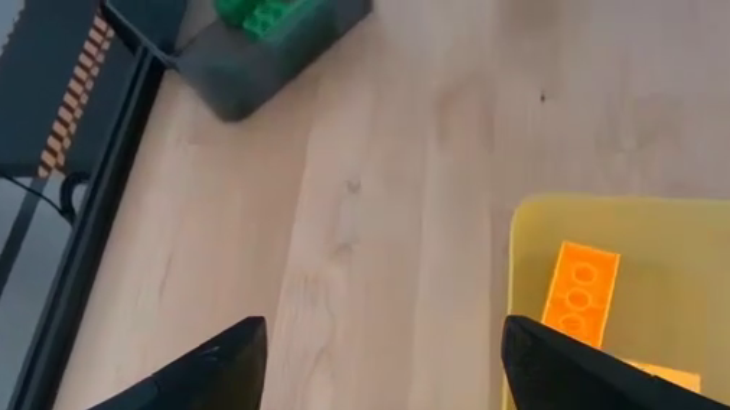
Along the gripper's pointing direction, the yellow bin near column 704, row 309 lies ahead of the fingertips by 139 millimeters.
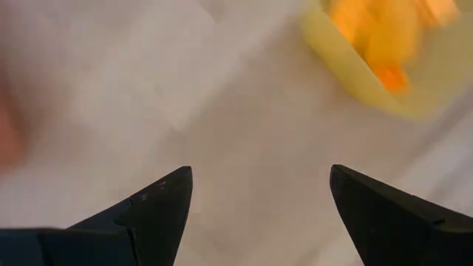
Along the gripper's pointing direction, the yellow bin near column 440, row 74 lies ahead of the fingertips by 148 millimeters.
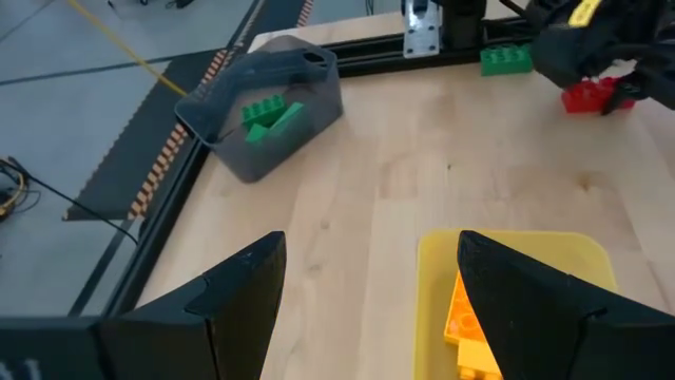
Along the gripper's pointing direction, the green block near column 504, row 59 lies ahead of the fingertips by 368 millimeters.
